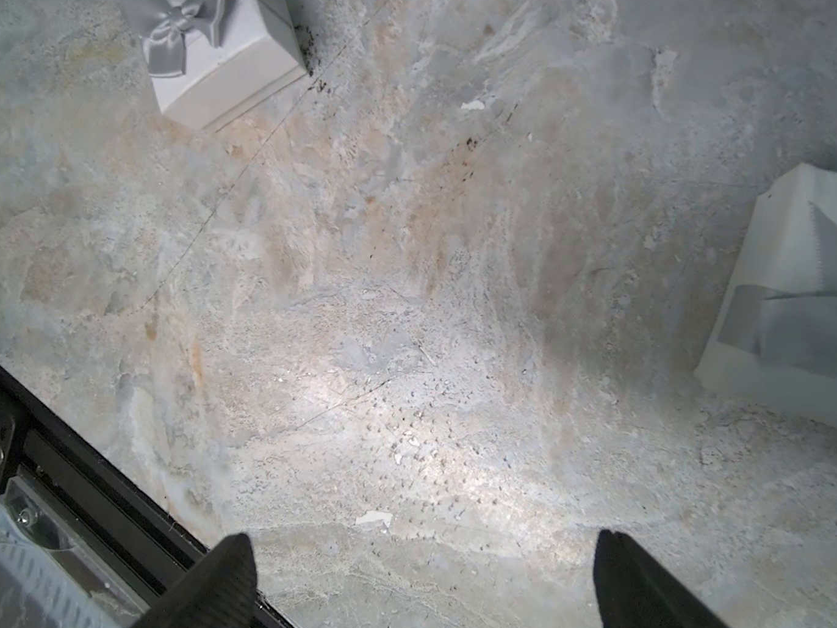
If the image were rotated 180 degrees in its own plane, which side of the black rail located at 106,470 would the bow located at 834,318 be on, left or right? Return JSON.
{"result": "left"}
Trimming the image upward from its lower edge, which of the black rail located at 106,470 or the bow located at 834,318 is the first to be trimmed off? Return JSON.
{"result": "the black rail"}
With y measured upward from the image's bottom edge, is the y of the black rail located at 106,470 less than the y of the bow located at 834,318? Return JSON.
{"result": "yes"}
Consider two claims. First: the black rail located at 106,470 is farther from the lens than the bow located at 834,318. Second: the bow located at 834,318 is farther from the lens than the black rail located at 106,470. Which one is correct, the second claim or the first claim? Return JSON.
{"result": "the first claim"}
Which of the bow located at 834,318 or the black rail located at 106,470 would a ball rolled straight from the camera at constant speed hit first, if aimed at each in turn? Return JSON.
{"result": "the bow"}
